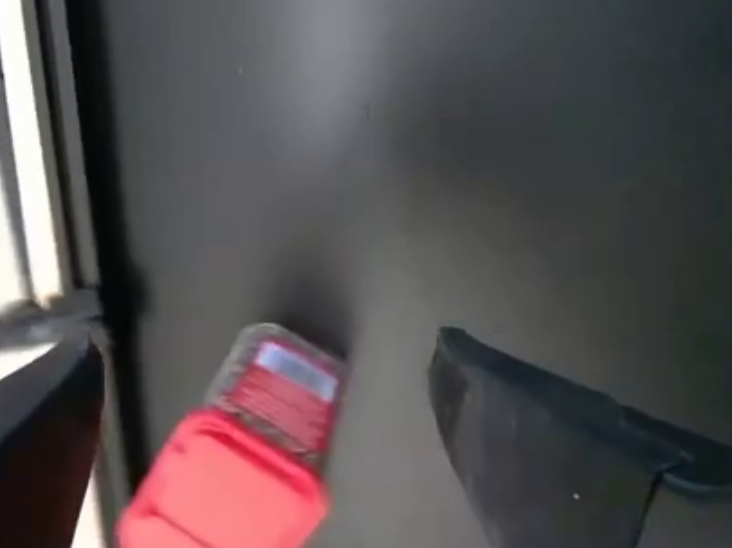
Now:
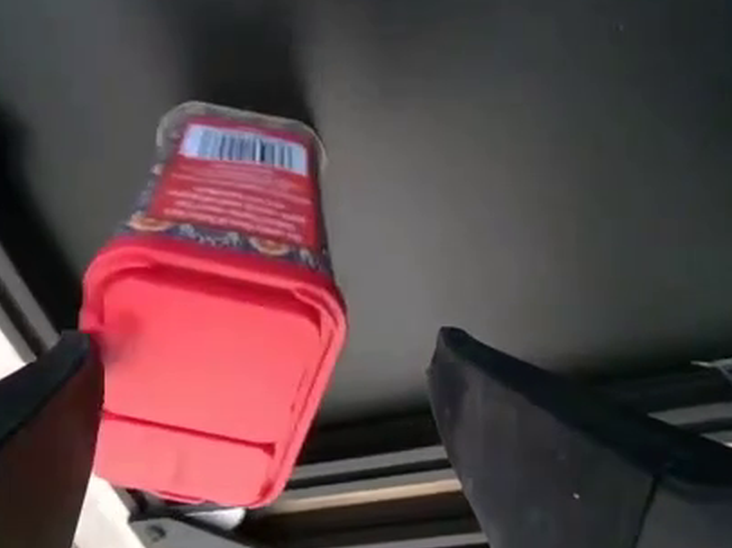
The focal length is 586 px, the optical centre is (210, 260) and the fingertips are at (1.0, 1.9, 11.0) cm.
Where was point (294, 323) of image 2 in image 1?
[293, 497]
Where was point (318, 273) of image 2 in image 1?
[316, 469]
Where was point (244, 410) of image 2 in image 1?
[239, 540]
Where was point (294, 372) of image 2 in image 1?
[282, 528]
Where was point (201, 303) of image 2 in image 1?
[243, 467]
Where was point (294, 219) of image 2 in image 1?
[313, 431]
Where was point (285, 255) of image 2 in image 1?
[300, 453]
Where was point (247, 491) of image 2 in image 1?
out of view
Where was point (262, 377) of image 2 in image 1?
[260, 524]
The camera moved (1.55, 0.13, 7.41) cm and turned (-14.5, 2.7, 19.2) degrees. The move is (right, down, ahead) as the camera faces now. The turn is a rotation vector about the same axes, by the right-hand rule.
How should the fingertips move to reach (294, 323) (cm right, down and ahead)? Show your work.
Match in image 1: (293, 497)
Lens distortion: small, but there's too little parallax to triangulate reliably
Estimated depth: about 9.8 cm
Right of the camera = (x - centre x) * depth / focal length = (294 - 210) * 9.8 / 586 = 1.4 cm
Down from the camera = (y - centre y) * depth / focal length = (323 - 260) * 9.8 / 586 = 1.1 cm
From the fingertips = (right, down, depth) - fingertips = (1.4, 1.1, 9.8) - (1.0, 1.9, 11.0) = (0.4, -0.8, -1.2) cm
Is that point where the fingertips would close? maybe
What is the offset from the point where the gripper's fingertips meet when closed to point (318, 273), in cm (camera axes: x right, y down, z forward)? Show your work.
Match in image 1: (316, 469)
Lens distortion: small
Corrected for the turn = (316, 469) rotated by (14.5, -2.7, -19.2) degrees = (319, 275)
Parallax in y = 275 - 273 = 2 px, too small to triangulate
Estimated depth: about 10.1 cm
Right of the camera = (x - centre x) * depth / focal length = (318 - 210) * 10.1 / 586 = 1.9 cm
Down from the camera = (y - centre y) * depth / focal length = (273 - 260) * 10.1 / 586 = 0.2 cm
From the fingertips = (right, down, depth) - fingertips = (1.9, 0.2, 10.1) - (1.0, 1.9, 11.0) = (0.9, -1.7, -0.9) cm
Is that point where the fingertips would close? no
